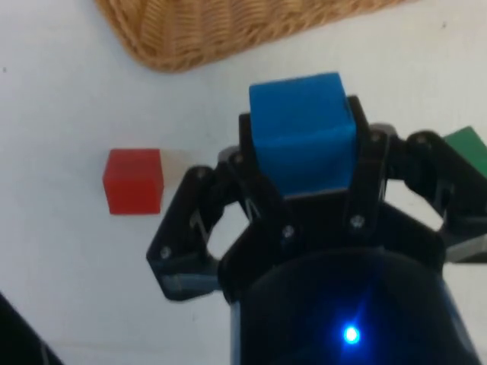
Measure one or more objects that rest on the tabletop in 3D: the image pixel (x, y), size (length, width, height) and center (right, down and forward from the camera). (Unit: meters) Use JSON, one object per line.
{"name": "red cube", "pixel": [133, 179], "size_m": [0.052, 0.045, 0.054], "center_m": [-0.107, -0.003, 0.466]}

